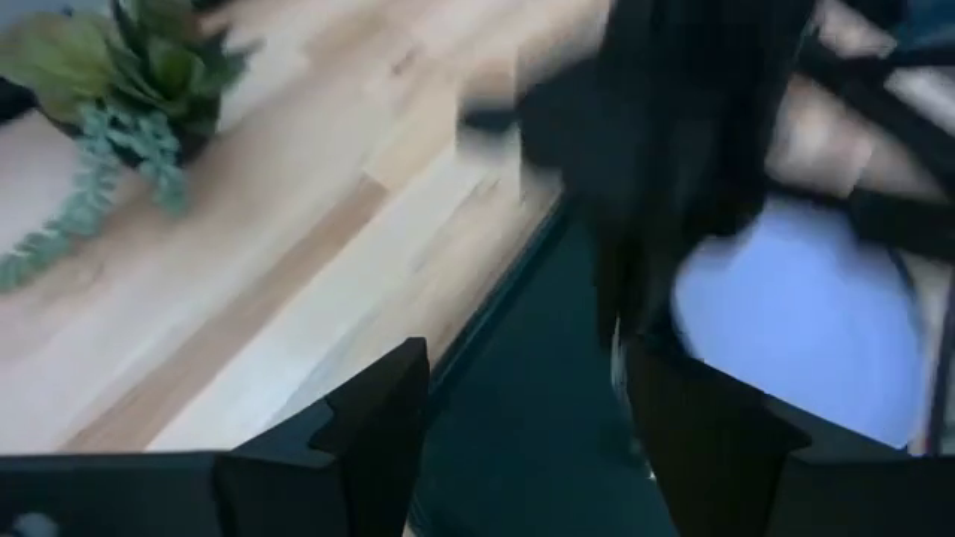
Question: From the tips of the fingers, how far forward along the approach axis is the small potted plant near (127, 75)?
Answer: 196 mm

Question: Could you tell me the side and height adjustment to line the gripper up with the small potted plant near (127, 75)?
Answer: 212 mm to the left, then 69 mm up

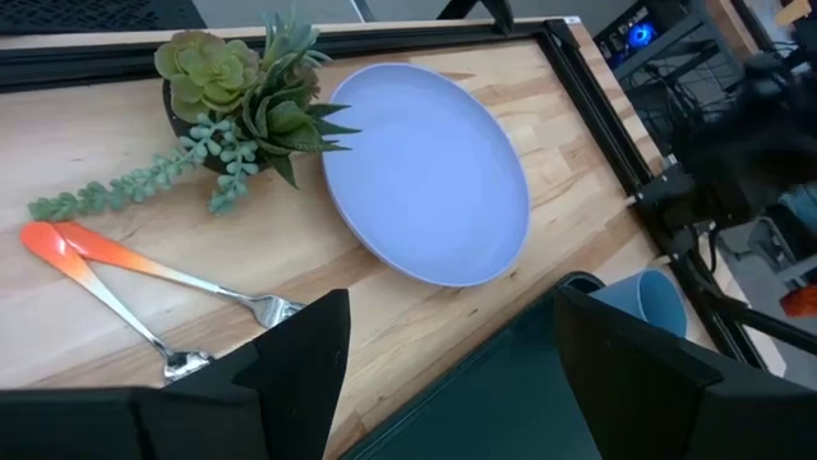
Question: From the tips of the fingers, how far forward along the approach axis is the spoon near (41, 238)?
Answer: 151 mm

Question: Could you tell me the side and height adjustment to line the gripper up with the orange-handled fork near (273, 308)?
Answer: 120 mm to the left, then 111 mm down

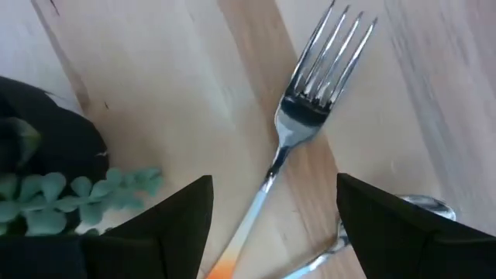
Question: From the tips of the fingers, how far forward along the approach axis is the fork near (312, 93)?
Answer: 33 mm

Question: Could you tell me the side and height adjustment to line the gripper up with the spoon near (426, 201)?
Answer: 80 mm to the right, then 17 mm down

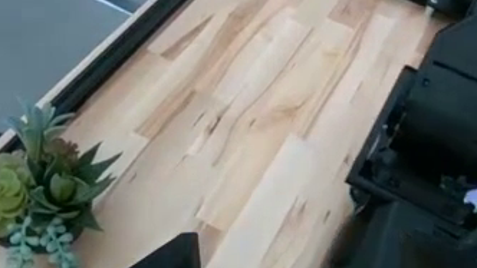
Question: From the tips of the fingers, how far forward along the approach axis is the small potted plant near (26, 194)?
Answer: 266 mm

